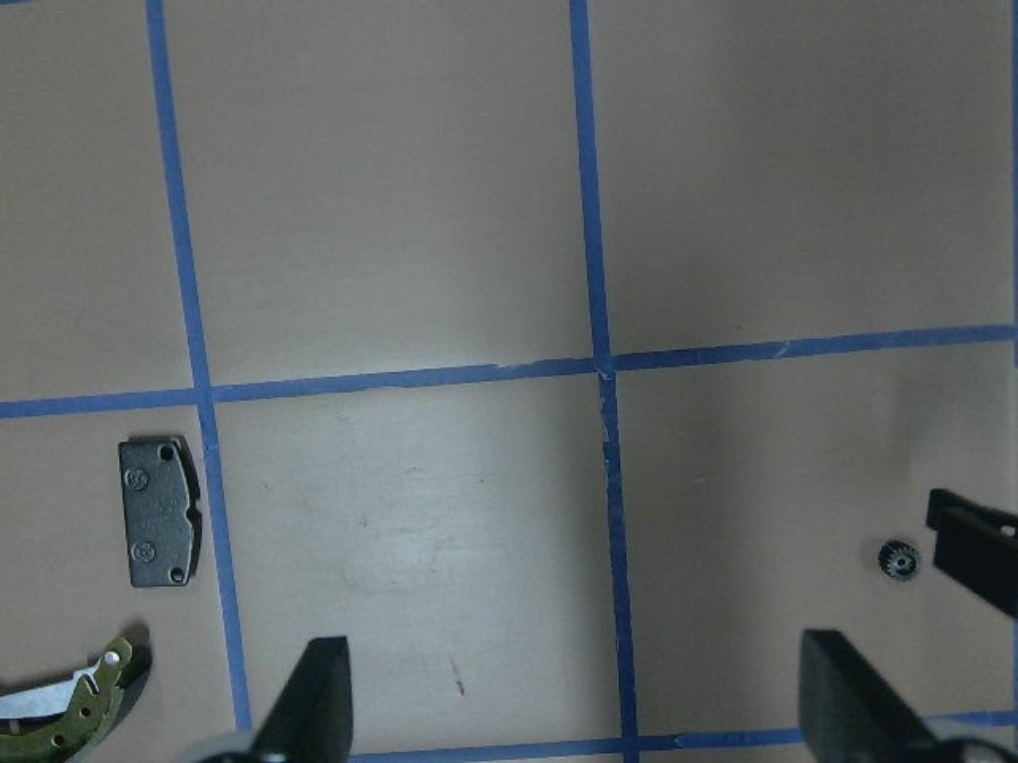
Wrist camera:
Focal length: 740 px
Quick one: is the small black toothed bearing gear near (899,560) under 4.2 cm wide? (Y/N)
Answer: Y
